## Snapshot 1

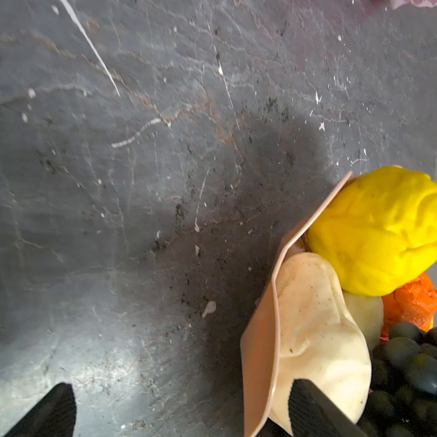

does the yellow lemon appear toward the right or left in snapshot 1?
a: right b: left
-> a: right
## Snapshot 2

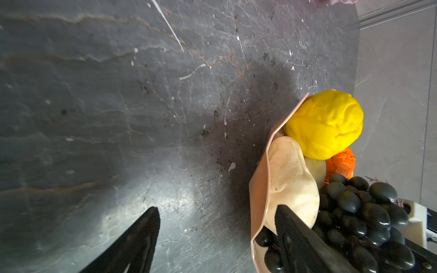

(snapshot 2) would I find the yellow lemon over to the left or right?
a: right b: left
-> a: right
